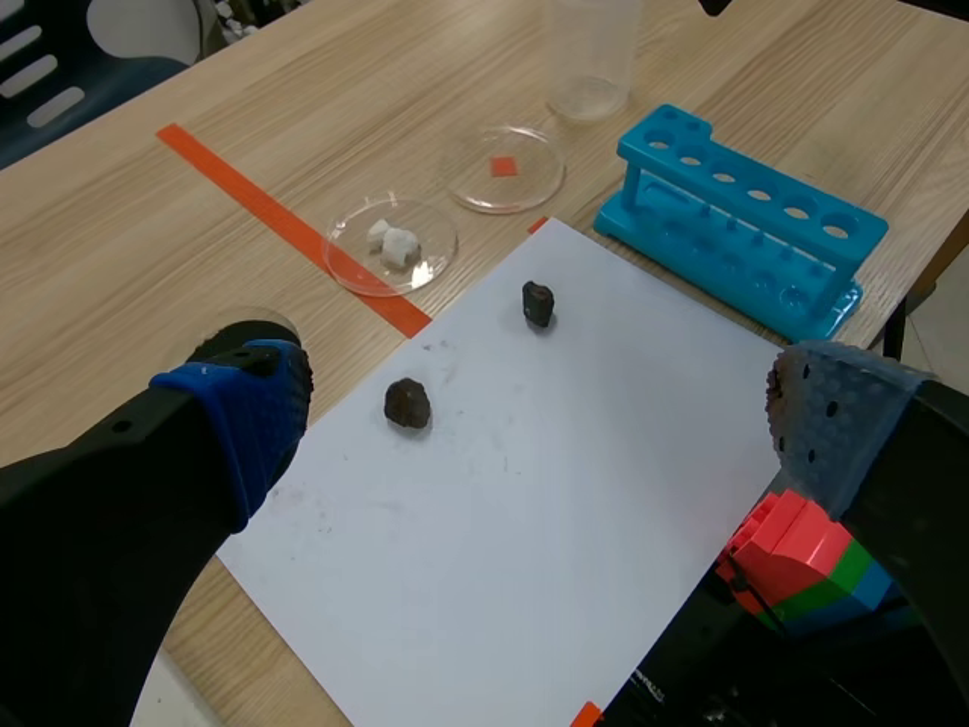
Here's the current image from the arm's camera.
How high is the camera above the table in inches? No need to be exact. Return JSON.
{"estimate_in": 12}
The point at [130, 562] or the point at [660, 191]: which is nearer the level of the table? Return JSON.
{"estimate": "point at [660, 191]"}
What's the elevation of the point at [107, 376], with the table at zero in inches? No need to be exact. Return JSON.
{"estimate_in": 0}
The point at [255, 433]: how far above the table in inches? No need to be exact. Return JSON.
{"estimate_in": 9}
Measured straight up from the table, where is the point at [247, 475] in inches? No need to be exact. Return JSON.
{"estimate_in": 8}
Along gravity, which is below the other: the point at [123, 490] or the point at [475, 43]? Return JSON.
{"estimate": "point at [475, 43]"}
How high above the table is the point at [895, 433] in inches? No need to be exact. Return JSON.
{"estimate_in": 9}
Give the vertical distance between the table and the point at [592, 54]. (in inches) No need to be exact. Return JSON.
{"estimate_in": 2}
